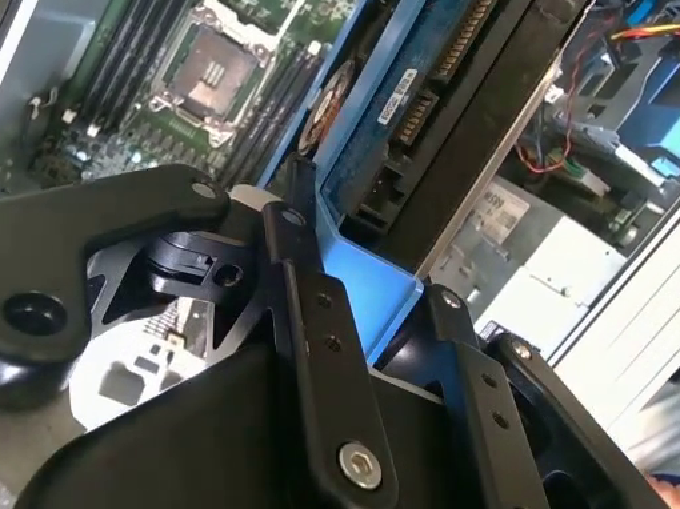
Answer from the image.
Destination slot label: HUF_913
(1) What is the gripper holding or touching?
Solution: A blue bracket
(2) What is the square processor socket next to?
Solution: It is next to the long dark memory slots on the green circuit board.
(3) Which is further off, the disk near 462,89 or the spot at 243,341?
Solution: disk near 462,89
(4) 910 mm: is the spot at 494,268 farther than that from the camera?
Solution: No.
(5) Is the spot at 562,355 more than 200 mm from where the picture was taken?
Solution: Yes.
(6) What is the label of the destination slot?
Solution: HUF_913
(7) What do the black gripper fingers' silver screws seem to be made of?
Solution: Metal
